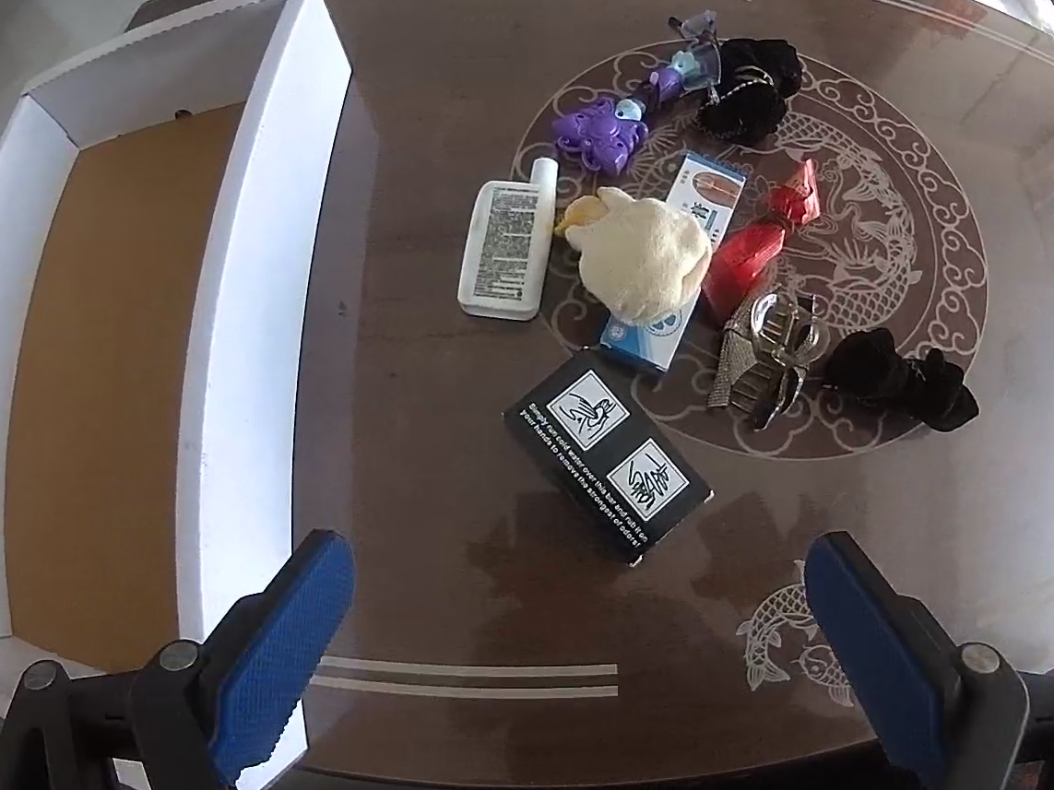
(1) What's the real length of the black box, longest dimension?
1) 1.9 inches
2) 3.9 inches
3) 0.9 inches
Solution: 2
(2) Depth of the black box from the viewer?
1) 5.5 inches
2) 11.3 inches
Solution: 2
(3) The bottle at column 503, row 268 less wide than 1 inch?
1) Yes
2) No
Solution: 2
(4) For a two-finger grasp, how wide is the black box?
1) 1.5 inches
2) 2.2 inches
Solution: 2
